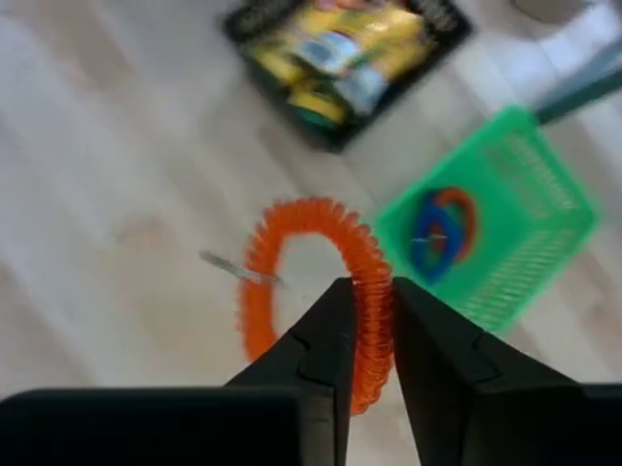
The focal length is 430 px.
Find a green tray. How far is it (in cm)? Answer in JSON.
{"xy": [538, 212], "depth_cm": 35.1}
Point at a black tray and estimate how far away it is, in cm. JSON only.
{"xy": [439, 21], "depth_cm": 32.3}
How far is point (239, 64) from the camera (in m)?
0.310
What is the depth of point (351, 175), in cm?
32.1
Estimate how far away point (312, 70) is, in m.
0.289
